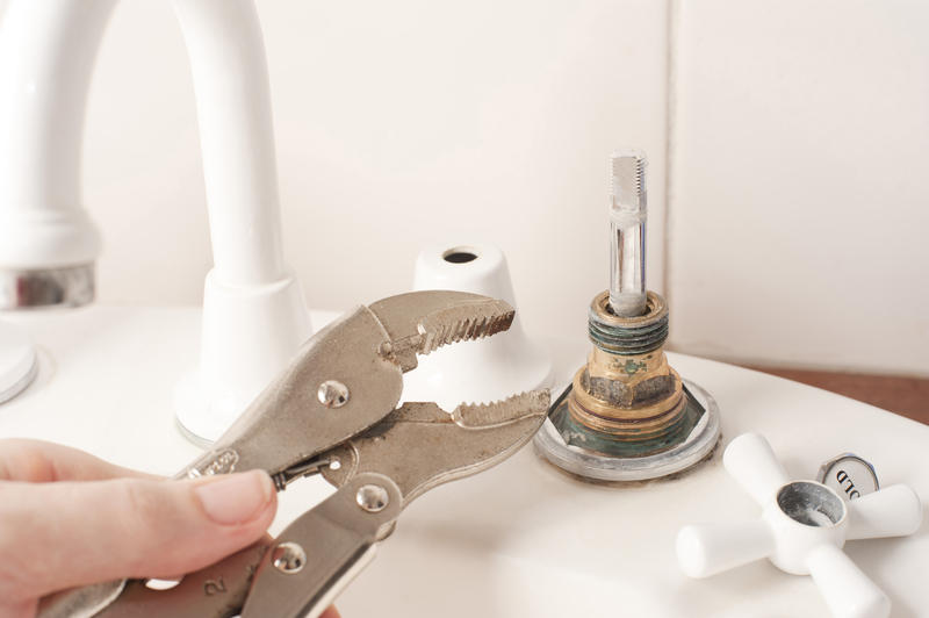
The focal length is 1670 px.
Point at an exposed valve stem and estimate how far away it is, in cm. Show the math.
Location: (627, 234)
Edges: (627, 316), (628, 150)
Apparent size = √((628 - 627)² + (316 - 150)²) = 166 px
Actual size ≈ 4.6 cm
Depth = focal length · actual size / apparent size = 1670 · 4.6 / 166 = 46.3 cm
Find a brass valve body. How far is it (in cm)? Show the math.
Location: (627, 386)
Edges: (626, 455), (649, 292)
Apparent size = √((649 - 626)² + (455 - 292)²) = 165 px
Actual size ≈ 4.7 cm
Depth = focal length · actual size / apparent size = 1670 · 4.7 / 165 = 47.6 cm
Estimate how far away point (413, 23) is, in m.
0.54
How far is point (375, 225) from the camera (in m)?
0.58
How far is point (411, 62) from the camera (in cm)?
54.8
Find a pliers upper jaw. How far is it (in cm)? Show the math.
Location: (437, 322)
Edges: (384, 329), (513, 310)
Apparent size = √((513 - 384)² + (329 - 310)²) = 130 px
Actual size ≈ 3.5 cm
Depth = focal length · actual size / apparent size = 1670 · 3.5 / 130 = 45.0 cm
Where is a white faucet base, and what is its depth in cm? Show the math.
Location: (240, 352)
Edges: (187, 436), (289, 275)
Apparent size = √((289 - 187)² + (436 - 275)²) = 191 px
Actual size ≈ 5.6 cm
Depth = focal length · actual size / apparent size = 1670 · 5.6 / 191 = 49.0 cm
